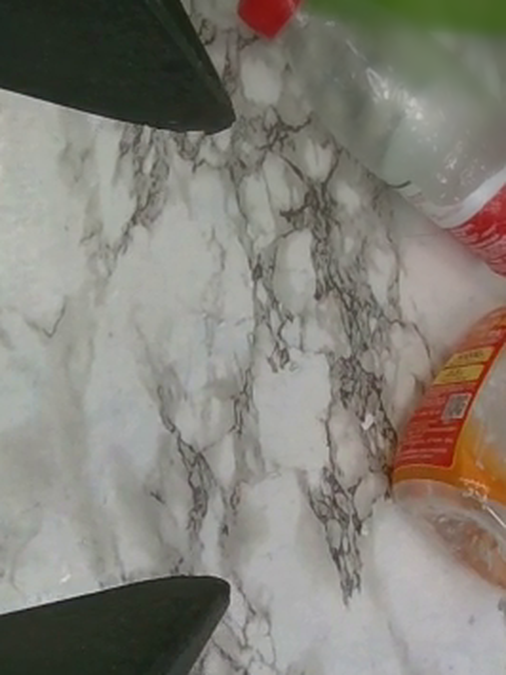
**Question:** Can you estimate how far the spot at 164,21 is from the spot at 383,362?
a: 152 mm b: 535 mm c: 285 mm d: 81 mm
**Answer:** c

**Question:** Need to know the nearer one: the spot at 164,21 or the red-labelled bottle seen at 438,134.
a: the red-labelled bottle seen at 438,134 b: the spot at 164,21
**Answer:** b

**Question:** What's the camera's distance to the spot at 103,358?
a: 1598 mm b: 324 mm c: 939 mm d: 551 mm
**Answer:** b

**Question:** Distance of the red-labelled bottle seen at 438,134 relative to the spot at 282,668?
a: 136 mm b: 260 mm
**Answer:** b

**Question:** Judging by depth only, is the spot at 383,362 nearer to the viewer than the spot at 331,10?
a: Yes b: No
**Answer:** b

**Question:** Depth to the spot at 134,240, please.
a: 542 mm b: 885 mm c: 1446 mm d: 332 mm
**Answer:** d

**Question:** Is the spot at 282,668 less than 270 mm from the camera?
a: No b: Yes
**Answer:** a

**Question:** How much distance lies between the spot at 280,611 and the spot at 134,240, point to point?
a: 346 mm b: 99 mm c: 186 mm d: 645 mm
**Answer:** c

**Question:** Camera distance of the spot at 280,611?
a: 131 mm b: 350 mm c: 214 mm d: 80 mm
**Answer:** b

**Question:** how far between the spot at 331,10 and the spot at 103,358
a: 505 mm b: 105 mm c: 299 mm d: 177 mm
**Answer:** d

